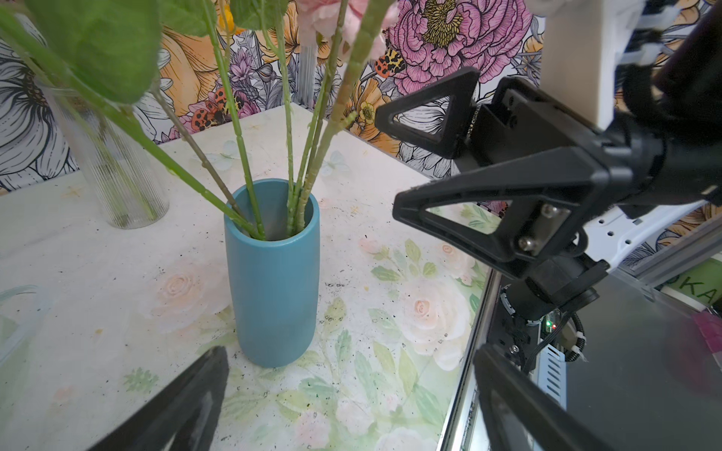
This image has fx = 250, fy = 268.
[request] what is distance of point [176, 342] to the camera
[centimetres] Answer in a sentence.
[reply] Point [176, 342] sits 31.3 centimetres from the camera.
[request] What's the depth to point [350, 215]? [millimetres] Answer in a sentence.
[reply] Point [350, 215] sits 525 millimetres from the camera.
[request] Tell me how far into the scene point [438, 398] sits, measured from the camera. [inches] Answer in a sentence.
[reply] The depth of point [438, 398] is 12.9 inches.
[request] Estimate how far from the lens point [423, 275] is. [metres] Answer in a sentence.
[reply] Along the camera's viewing axis, point [423, 275] is 0.459 metres out.
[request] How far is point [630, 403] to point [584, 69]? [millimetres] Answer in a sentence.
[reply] Between point [630, 403] and point [584, 69], the distance is 509 millimetres.
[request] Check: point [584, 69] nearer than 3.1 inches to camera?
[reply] no
